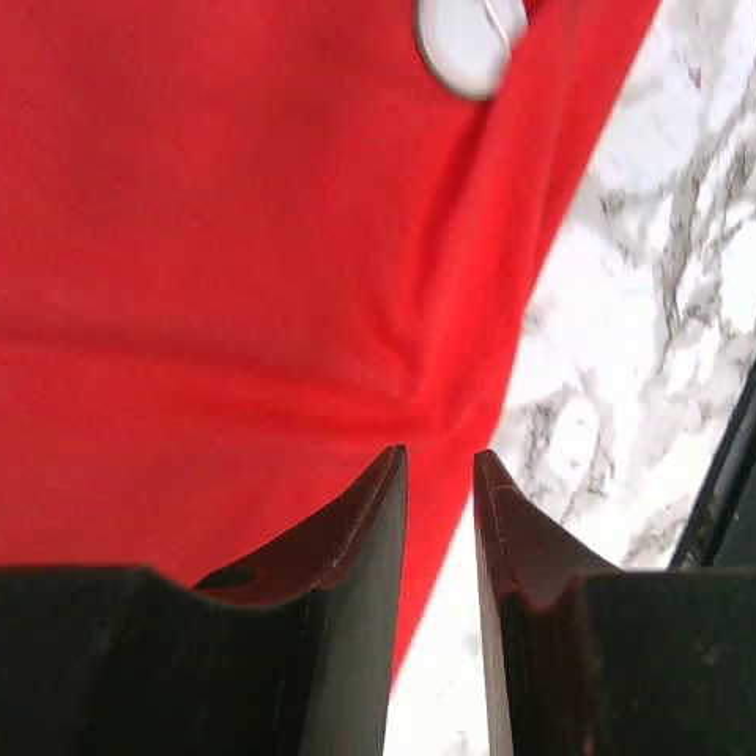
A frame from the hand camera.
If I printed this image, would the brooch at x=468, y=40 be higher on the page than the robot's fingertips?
Yes.
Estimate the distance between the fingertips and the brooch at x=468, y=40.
Around 14.1 cm, I'd say.
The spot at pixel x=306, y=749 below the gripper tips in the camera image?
Yes.
